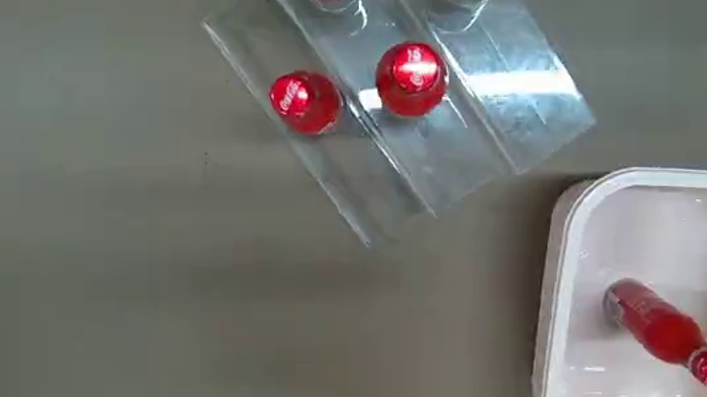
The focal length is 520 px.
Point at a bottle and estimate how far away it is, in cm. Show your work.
Location: (670, 335)
Edge pixels: (654, 356), (684, 314)
Size in pixels = sqrt((684 - 654)**2 + (356 - 314)**2) = 52 px
Real size ~ 5.0 cm
Distance = focal length * real size / size in pixels = 520 * 5.0 / 52 = 50.0 cm
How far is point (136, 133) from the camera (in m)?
0.565
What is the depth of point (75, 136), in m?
0.566
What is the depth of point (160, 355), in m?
0.622
